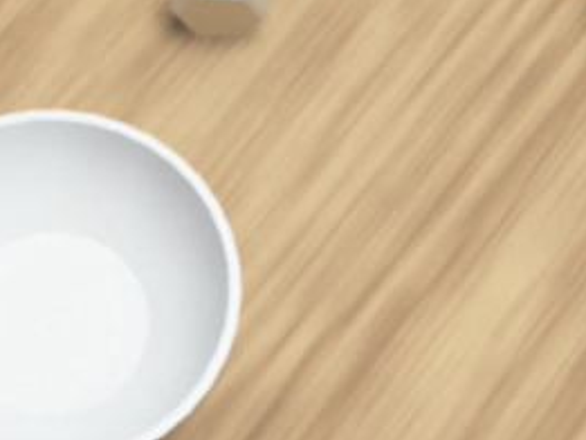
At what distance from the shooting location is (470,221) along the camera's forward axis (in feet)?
1.84

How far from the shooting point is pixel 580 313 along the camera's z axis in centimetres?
55.1

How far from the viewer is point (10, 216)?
0.53 metres

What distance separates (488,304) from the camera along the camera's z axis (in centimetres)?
54.9

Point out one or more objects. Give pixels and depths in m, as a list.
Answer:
- bowl (46, 290): 0.531 m
